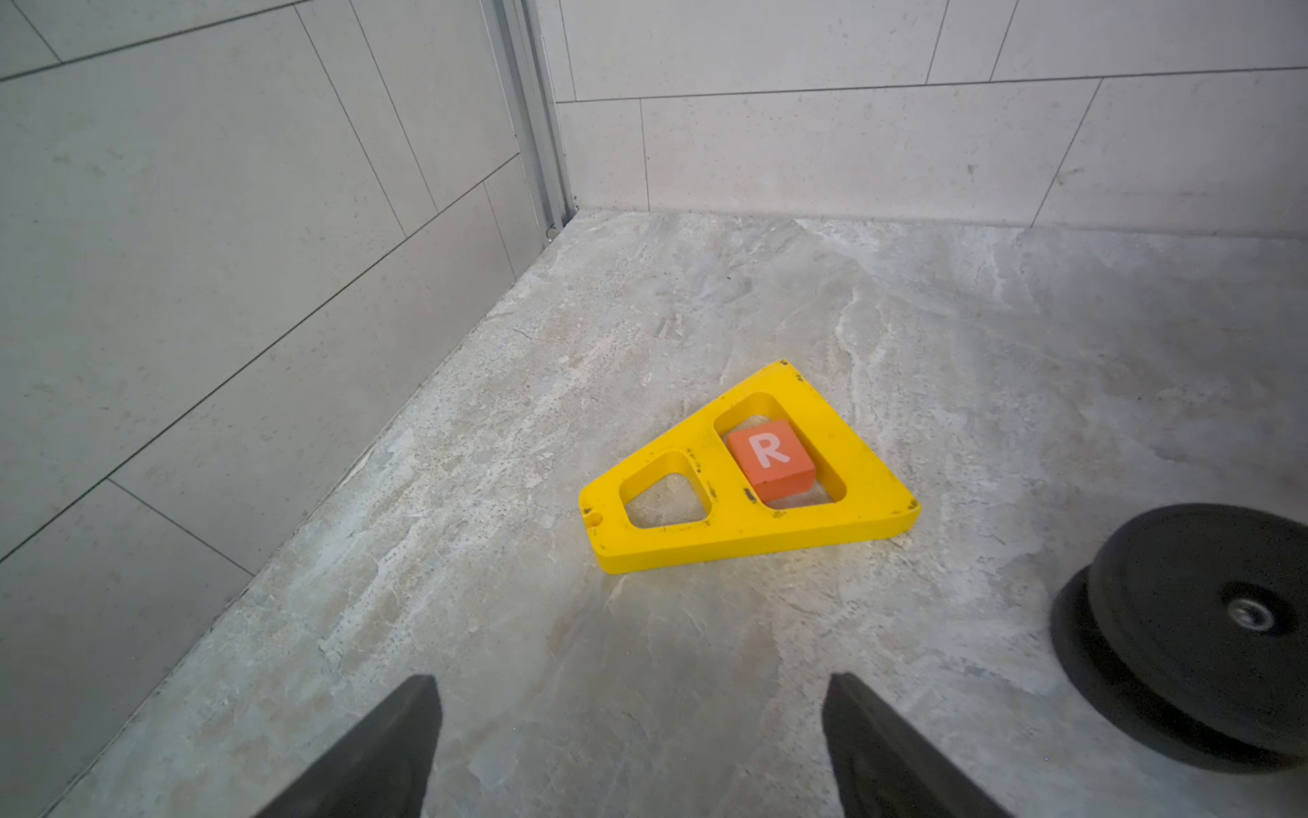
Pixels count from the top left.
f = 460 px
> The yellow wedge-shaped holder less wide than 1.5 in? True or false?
False.
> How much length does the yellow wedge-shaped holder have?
4.7 in.
